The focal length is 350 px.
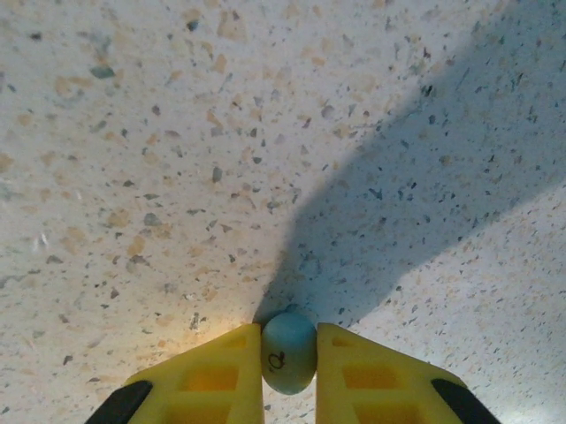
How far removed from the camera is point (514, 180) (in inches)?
4.30

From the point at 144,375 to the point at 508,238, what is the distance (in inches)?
4.82

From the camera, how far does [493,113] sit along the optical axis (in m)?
0.093

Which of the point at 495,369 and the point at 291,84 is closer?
the point at 291,84

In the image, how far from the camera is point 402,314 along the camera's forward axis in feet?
0.382

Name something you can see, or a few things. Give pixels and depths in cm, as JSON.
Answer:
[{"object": "pale blue bud", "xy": [289, 354], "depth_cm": 8.2}, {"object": "speckled tabletop", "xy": [178, 132], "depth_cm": 6.4}]

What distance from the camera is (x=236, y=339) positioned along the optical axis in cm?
8.2

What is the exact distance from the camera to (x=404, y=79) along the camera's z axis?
0.255ft

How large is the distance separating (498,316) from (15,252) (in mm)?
165

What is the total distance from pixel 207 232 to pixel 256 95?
3.0cm

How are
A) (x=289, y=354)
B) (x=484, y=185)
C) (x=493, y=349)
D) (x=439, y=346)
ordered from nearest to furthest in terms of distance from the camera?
(x=289, y=354)
(x=484, y=185)
(x=439, y=346)
(x=493, y=349)

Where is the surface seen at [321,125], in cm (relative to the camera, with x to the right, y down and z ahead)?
(0.8, -1.9, 7.5)

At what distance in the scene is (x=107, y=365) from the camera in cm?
7.9

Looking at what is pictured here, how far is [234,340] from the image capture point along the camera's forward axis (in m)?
0.081

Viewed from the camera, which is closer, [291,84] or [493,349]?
[291,84]

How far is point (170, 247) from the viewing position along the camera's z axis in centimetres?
7.3

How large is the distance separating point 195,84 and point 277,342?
59mm

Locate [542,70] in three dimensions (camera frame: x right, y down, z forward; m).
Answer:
(0.070, -0.040, 0.093)
